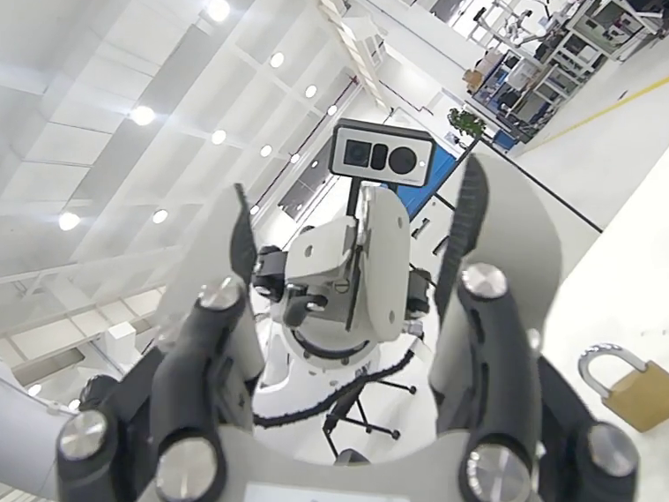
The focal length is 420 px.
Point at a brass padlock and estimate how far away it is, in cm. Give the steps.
Pixel: (648, 396)
Opposite edges: (611, 411), (647, 362)
Size in pixels = √((647 − 611)² + (411 − 362)²) = 61 px
Physical size ≈ 4.1 cm
Distance from the camera = focal length × physical size / size in pixels = 420 × 4.1 / 61 = 28.2 cm
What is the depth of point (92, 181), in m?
4.577
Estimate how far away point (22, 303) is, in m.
4.821
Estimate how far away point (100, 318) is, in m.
5.726
